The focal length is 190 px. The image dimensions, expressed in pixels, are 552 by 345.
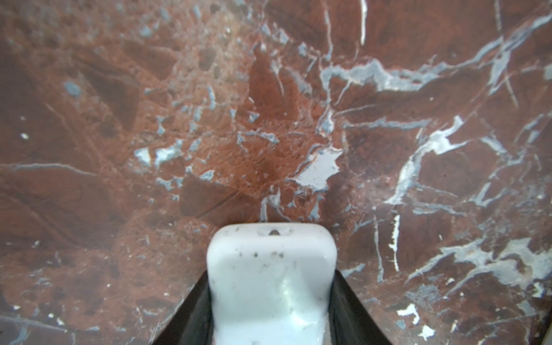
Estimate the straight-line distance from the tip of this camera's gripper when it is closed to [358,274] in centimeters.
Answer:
4.5

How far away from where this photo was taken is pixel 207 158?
7.8cm

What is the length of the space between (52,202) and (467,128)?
6.91 inches

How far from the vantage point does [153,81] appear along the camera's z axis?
0.226 ft

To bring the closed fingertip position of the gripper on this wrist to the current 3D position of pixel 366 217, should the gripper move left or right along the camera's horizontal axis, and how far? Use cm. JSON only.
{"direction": "right", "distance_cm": 4.4}

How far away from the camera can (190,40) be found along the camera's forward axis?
2.59 inches

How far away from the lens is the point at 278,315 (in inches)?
3.22

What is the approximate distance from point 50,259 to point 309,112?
132 mm

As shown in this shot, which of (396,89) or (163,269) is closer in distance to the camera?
(396,89)

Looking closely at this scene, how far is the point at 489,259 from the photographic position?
103 mm

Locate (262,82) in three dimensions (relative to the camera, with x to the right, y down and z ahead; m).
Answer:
(-0.005, -0.030, 0.071)

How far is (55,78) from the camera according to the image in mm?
67

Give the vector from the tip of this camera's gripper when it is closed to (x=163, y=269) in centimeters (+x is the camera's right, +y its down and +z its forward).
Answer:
(-5.4, -0.6, 0.0)

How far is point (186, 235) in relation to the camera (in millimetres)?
89

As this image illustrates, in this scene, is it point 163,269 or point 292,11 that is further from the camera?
point 163,269

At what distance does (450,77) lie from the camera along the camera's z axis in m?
0.073

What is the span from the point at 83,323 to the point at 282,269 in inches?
4.54

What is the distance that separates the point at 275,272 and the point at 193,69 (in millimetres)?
76

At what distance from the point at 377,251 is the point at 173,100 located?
0.366ft

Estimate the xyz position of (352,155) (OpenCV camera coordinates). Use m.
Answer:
(0.033, -0.006, 0.081)

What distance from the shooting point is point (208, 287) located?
0.268 ft

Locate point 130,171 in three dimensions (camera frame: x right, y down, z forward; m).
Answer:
(-0.059, 0.000, 0.079)

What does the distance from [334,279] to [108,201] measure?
0.340 ft

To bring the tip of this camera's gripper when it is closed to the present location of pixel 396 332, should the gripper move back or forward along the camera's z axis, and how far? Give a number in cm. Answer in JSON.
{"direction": "forward", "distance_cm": 2.3}

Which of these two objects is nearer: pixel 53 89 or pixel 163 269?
pixel 53 89
